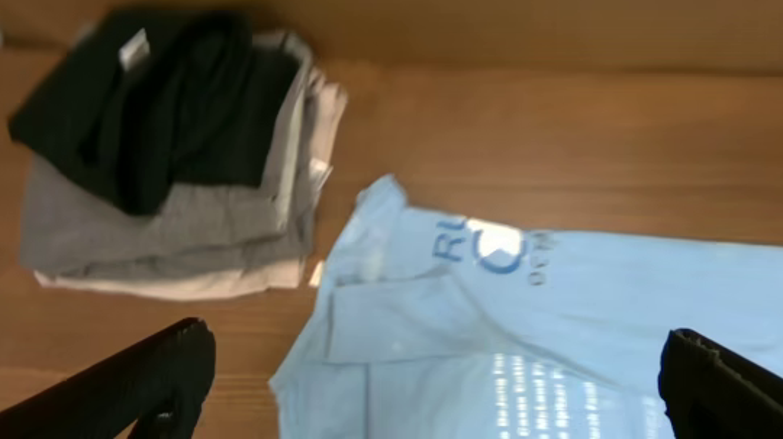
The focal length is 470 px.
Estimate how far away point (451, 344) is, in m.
0.49
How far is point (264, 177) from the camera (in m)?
0.44
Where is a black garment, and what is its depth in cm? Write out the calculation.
Pixel: (158, 125)
Endpoints: (101, 198), (234, 13)
Apparent span = √((234 - 101)² + (198 - 13)²) = 228 px
Physical span ≈ 18.7 cm
Distance from the camera = focal length × physical span / apparent span = 470 × 18.7 / 228 = 38.5 cm
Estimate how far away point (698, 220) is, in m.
0.55
